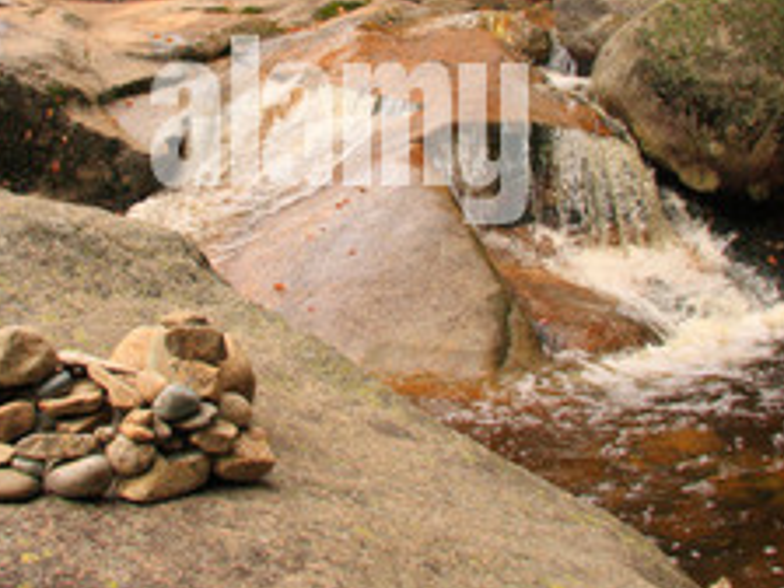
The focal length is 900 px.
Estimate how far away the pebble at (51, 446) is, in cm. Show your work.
Opposite edges: (15, 448), (98, 448)
True size ≈ 20.1 cm
Size in pixels = 98 - 15 = 83 px
Depth = focal length × true size / size in pixels = 900 × 20.1 / 83 = 218.0 cm
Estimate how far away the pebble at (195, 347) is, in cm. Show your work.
Opposite edges: (165, 337), (226, 348)
True size ≈ 17.3 cm
Size in pixels = √((226 - 165)² + (348 - 337)²) = 62 px
Depth = focal length × true size / size in pixels = 900 × 17.3 / 62 = 251.1 cm
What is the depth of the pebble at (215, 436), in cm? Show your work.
Opposite edges: (188, 435), (242, 435)
True size ≈ 14.0 cm
Size in pixels = 242 - 188 = 54 px
Depth = focal length × true size / size in pixels = 900 × 14.0 / 54 = 233.3 cm
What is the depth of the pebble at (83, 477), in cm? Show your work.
Opposite edges: (45, 491), (113, 470)
True size ≈ 16.7 cm
Size in pixels = √((113 - 45)² + (491 - 470)²) = 71 px
Depth = focal length × true size / size in pixels = 900 × 16.7 / 71 = 211.7 cm
